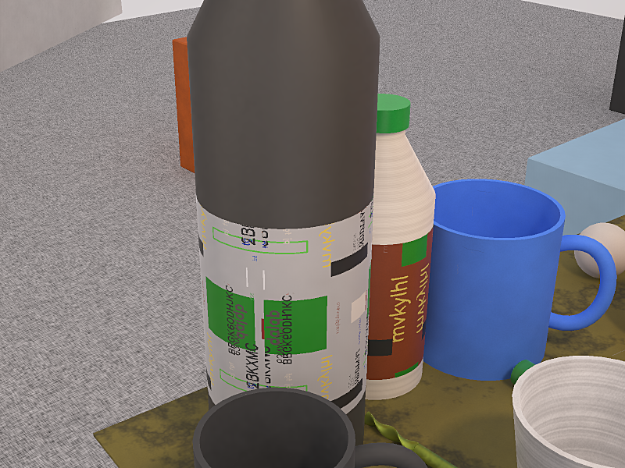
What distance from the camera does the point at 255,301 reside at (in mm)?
412

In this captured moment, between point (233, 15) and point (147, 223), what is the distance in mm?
2387

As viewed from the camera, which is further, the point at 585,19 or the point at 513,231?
the point at 585,19

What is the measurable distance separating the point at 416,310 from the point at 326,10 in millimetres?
212

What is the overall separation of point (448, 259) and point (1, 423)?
155.4 centimetres

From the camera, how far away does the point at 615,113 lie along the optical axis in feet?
12.071

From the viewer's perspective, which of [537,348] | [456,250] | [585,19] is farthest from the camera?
[585,19]

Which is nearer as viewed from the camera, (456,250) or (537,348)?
(456,250)

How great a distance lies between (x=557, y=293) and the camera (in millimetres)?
648

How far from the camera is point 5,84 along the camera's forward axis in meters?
3.998

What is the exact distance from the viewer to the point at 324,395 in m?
0.440

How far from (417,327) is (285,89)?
0.211 m

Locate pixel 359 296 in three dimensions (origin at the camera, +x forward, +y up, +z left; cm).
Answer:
(43.2, -3.1, -2.3)

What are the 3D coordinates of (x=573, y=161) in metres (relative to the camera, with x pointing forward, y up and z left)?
(2.484, 0.207, -0.748)

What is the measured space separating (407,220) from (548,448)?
6.03 inches

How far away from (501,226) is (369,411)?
164 mm

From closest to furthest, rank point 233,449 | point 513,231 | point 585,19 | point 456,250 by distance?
point 233,449, point 456,250, point 513,231, point 585,19

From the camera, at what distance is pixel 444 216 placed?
0.590 m

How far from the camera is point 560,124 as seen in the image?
355.1 cm

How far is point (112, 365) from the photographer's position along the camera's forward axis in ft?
6.640

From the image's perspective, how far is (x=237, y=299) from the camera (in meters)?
0.416

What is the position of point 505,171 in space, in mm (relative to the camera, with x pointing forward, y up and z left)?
(3092, 221, -686)
